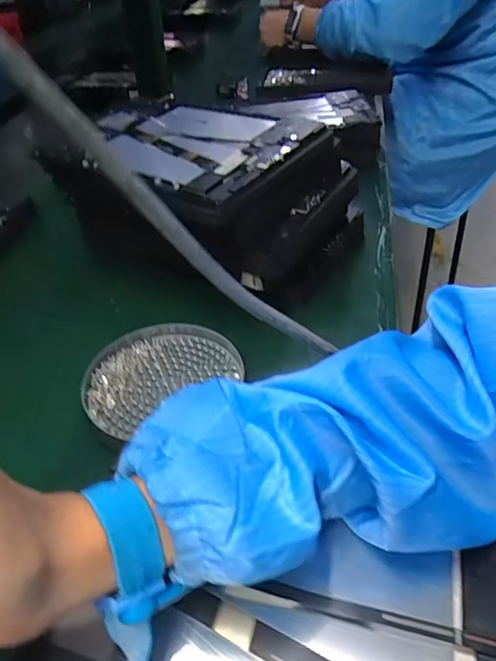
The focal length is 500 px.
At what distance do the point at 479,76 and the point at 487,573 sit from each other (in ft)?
3.442

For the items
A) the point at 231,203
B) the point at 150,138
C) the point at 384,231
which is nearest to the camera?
the point at 231,203

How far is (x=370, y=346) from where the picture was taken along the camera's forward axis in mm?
263

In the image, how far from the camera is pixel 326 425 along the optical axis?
0.233 metres

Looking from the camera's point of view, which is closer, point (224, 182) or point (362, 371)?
point (362, 371)

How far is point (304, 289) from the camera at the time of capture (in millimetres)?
436

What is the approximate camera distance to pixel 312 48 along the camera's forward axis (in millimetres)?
1075

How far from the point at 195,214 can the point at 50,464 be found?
298mm

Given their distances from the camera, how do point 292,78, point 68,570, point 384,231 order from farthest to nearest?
point 292,78
point 384,231
point 68,570

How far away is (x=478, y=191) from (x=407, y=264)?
0.285 metres

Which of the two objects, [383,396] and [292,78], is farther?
[292,78]

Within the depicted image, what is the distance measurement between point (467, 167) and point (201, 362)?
972 mm

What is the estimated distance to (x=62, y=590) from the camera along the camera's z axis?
182mm

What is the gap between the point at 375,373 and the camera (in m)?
0.246

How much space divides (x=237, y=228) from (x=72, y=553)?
0.257 metres

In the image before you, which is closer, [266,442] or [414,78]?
[266,442]

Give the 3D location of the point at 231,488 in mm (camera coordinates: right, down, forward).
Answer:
(-7, 65, 208)

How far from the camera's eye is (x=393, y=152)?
1102 mm

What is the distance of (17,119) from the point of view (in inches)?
51.48

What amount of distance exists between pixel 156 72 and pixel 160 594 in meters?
0.765

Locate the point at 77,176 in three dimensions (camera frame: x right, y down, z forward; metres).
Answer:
(-0.155, -0.140, 0.460)

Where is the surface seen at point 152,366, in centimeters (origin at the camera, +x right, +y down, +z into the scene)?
(-7.4, 2.7, 38.9)

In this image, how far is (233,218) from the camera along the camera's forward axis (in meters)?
0.368
